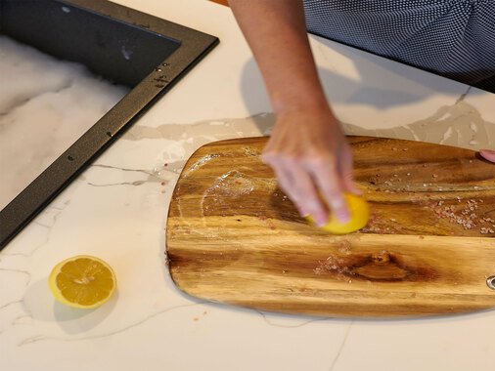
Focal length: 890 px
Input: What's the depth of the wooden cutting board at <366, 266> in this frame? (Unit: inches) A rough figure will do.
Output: 38 inches.
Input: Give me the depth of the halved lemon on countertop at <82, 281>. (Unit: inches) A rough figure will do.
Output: 37 inches.
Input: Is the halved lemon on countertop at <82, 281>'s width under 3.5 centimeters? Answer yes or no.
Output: No.
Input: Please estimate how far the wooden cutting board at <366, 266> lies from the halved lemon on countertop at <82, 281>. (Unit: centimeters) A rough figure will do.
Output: 30 centimeters.
